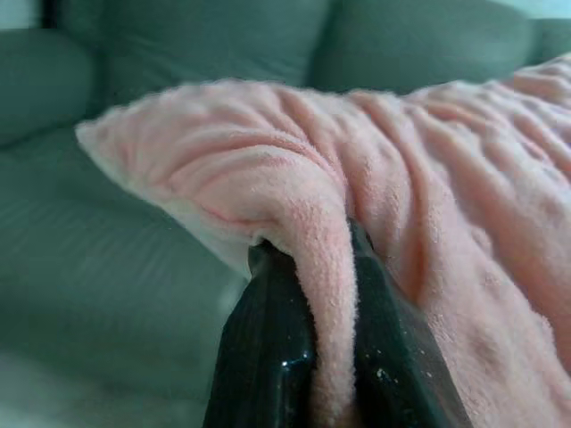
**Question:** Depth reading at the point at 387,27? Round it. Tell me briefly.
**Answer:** Measured from the camera, the point at 387,27 is 89 cm away.

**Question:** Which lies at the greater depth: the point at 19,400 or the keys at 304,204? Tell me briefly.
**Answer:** I can't spot any keys.

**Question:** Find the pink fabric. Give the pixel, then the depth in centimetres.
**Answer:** 428,178, 11 cm

